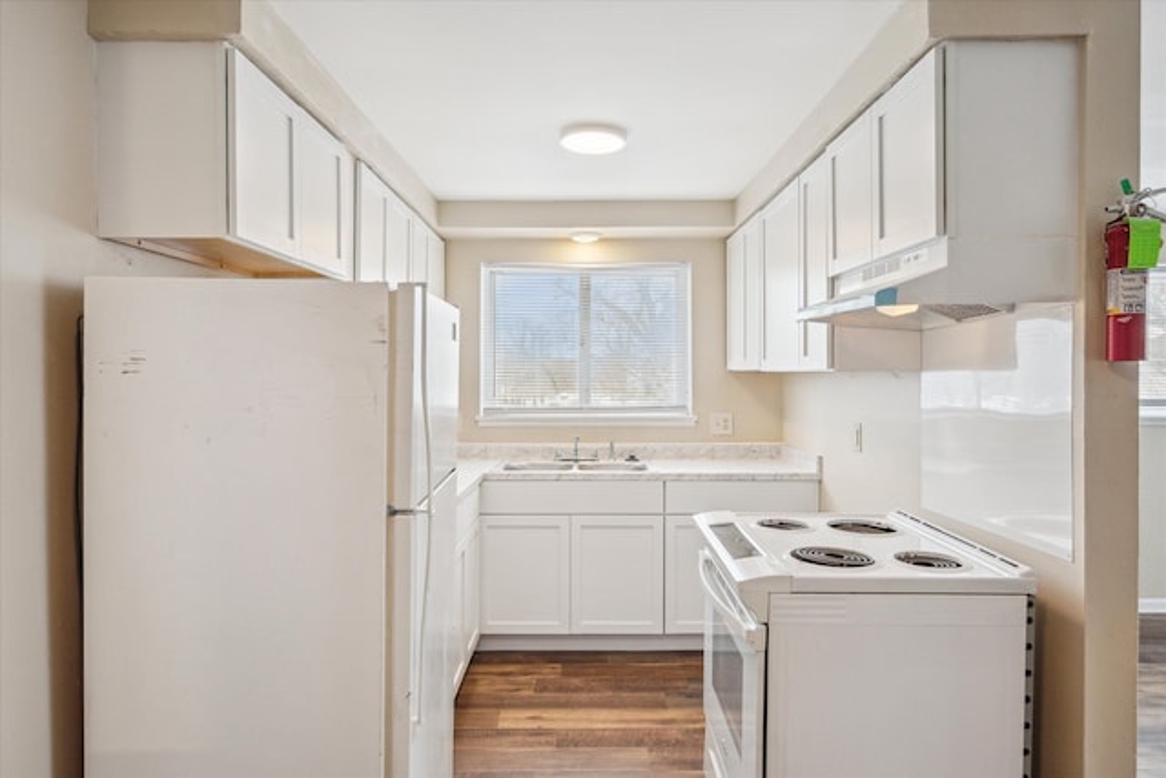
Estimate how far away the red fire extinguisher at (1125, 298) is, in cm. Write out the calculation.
Endpoints: (1125, 216), (1127, 363)
Physical size ≈ 31.3 cm
Size in the image = √((1127 - 1125)² + (363 - 216)²) = 147 px
Focal length ≈ 680 px
Depth = focal length × physical size / size in the image = 680 × 31.3 / 147 = 144.8 cm
